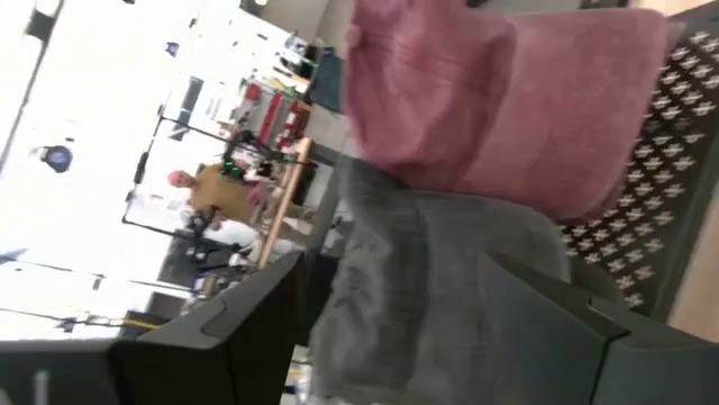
[request] If this photo were mirrored horizontally, on which side of the maroon hat @ [494, 101] would the gripper appear, right or left?
[reply] right
[request] Should the camera swing right or left to bring the maroon hat @ [494, 101] toward the centre of the view?
[reply] right
